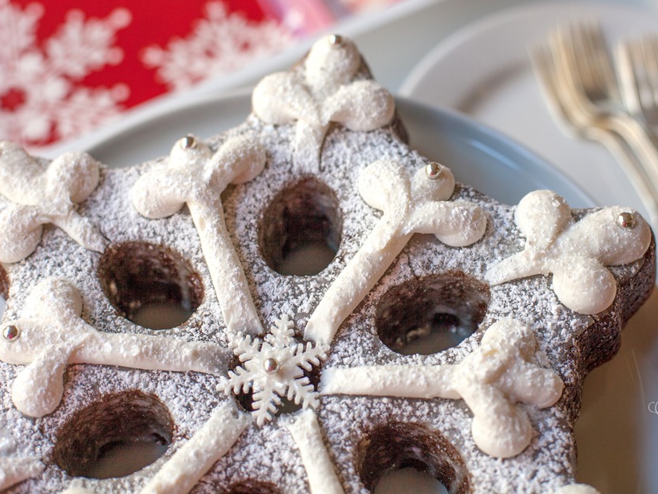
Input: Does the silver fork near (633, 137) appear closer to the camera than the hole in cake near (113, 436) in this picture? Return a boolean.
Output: false
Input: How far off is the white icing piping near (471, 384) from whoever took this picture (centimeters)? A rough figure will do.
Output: 39 cm, roughly.
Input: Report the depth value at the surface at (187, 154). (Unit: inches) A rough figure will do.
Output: I'd say 17 in.
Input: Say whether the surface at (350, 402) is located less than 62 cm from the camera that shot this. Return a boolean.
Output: true
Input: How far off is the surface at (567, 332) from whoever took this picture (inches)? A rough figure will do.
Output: Roughly 16 in from the viewpoint.
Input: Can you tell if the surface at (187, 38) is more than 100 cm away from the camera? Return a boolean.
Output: false
